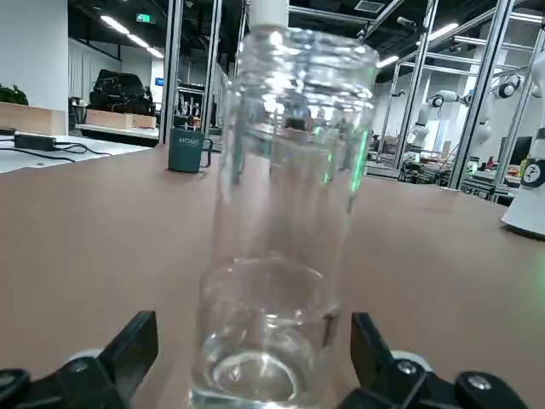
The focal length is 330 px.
Prompt: Give me the fingertip distance to the bottle at pixel (270, 246).
Response: Something like 3.3 centimeters.

